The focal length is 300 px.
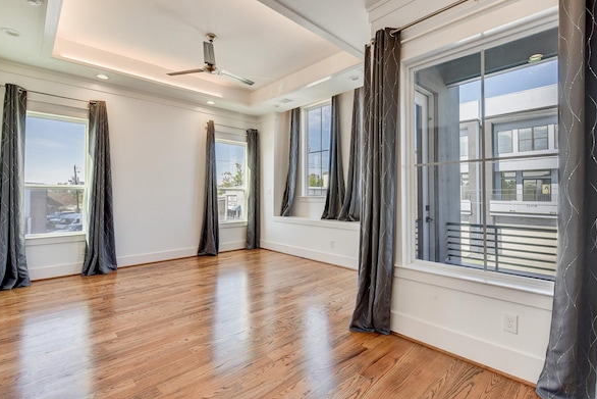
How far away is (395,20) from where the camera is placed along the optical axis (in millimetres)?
2423

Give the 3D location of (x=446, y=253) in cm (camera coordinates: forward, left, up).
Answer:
(242, -118, -43)

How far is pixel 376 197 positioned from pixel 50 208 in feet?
14.0

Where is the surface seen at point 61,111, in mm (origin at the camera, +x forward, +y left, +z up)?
(4039, 3211, 1189)

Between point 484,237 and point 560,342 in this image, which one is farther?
point 484,237

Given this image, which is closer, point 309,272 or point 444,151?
point 444,151

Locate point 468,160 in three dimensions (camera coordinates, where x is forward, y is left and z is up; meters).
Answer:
(2.30, -1.29, 0.30)

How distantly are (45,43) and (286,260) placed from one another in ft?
13.5

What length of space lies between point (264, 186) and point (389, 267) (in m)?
4.09

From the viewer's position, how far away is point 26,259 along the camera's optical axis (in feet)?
12.5

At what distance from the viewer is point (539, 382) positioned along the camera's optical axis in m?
1.71

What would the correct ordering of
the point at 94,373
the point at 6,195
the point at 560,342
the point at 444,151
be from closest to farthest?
the point at 560,342
the point at 94,373
the point at 444,151
the point at 6,195

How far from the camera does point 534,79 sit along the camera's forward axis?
6.70 ft

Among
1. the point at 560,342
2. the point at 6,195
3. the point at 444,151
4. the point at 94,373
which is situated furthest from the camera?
the point at 6,195

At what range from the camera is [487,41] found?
2121 millimetres

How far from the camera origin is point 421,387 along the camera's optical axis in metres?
1.81

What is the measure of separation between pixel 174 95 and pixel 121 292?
122 inches

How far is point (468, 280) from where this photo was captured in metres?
2.07

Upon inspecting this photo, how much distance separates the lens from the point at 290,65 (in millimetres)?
4362

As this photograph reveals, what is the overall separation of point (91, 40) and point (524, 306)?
4.98 metres

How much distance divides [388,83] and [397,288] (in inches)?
64.4

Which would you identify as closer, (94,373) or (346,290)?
(94,373)

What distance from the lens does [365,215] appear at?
2.54 m
